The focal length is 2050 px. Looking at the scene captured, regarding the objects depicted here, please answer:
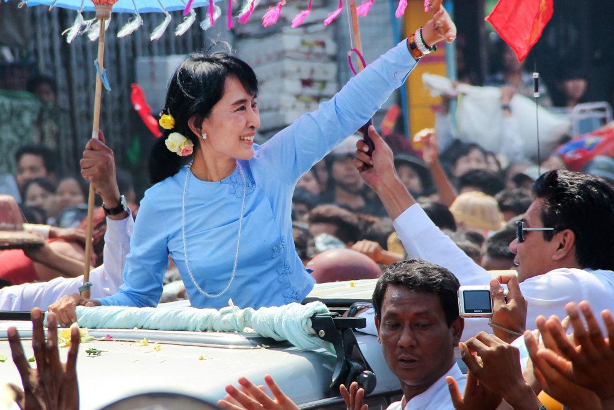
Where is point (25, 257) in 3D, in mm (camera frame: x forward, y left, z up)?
(11159, 1533, -285)

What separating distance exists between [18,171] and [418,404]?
18098mm

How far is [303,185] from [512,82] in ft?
11.2

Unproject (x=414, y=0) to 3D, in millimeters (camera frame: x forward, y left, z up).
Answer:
(25916, -1362, 2579)

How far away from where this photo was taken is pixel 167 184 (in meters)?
7.89

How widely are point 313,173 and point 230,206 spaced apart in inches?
648

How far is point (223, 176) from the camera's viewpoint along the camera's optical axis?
7.83m

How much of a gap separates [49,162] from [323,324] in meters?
18.4

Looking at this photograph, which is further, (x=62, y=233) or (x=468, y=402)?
(x=62, y=233)

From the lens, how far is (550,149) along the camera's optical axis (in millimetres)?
24700

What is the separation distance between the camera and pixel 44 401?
3.86 metres

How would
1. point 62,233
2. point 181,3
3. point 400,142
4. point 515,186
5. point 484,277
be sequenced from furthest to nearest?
point 400,142
point 515,186
point 62,233
point 181,3
point 484,277

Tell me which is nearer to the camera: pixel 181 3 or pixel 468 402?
pixel 468 402

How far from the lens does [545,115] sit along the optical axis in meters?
25.4

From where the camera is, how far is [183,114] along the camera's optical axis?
25.4ft

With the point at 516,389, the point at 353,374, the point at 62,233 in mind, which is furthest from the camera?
the point at 62,233

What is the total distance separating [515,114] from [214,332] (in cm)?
1843

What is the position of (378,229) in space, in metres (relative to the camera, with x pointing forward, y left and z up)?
(15.12, -0.53, -0.18)

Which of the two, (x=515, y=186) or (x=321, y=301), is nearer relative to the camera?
(x=321, y=301)

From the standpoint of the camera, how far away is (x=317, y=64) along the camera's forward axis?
25134mm

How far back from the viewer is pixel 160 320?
707 cm

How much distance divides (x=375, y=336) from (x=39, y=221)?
48.8 ft

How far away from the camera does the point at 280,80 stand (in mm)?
24588
